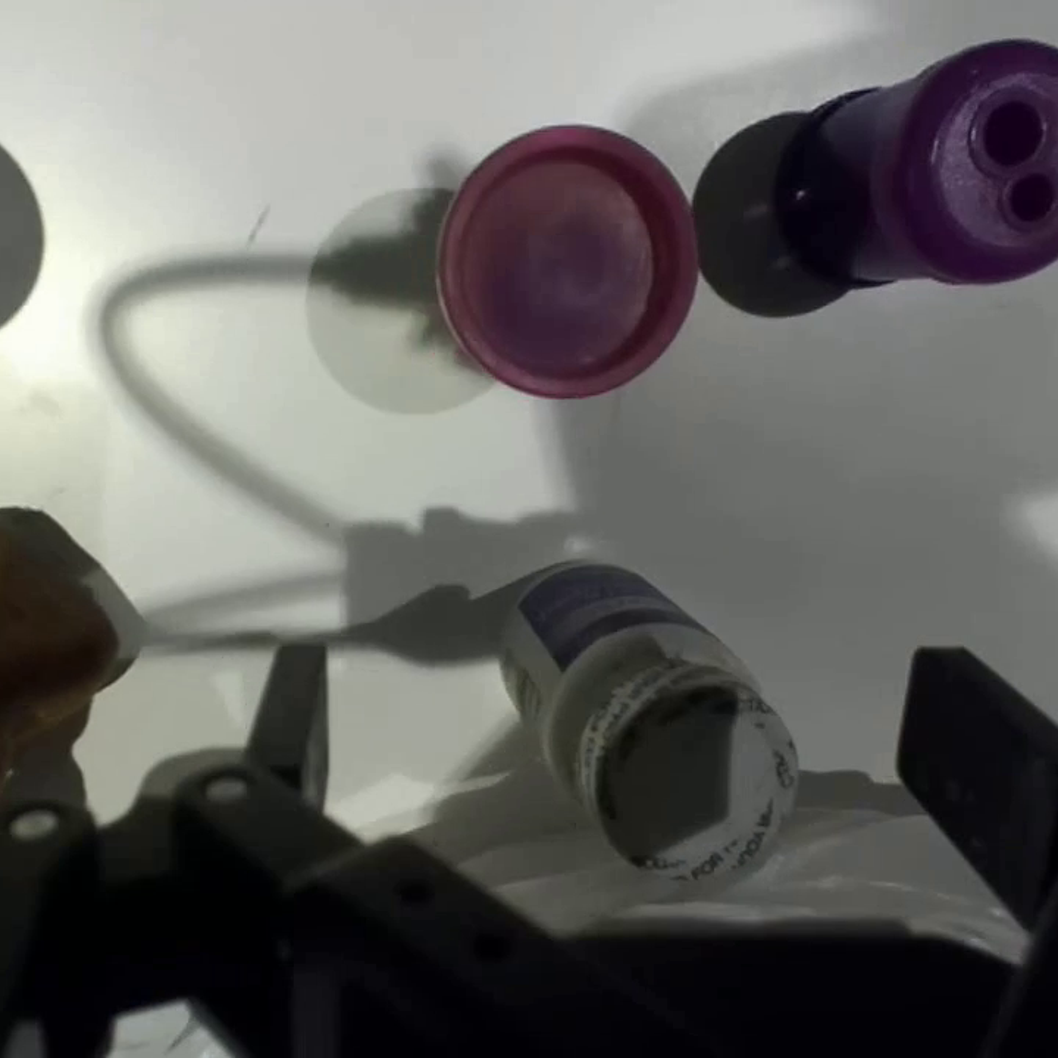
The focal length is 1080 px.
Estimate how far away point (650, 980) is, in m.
0.087
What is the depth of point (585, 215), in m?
0.208
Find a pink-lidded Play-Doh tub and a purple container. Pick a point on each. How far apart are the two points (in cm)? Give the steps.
Pink-lidded Play-Doh tub: pixel (565, 262), depth ≈ 21.0 cm
Purple container: pixel (948, 168), depth ≈ 20.7 cm
Offset across the image ≈ 7.5 cm
Depth offset = 21.0 - 20.7 = 0.3 cm
Total distance = √(offset across the image² + depth offset²) = √(7.5² + 0.3²) = 7.5 cm
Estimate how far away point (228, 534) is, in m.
0.267
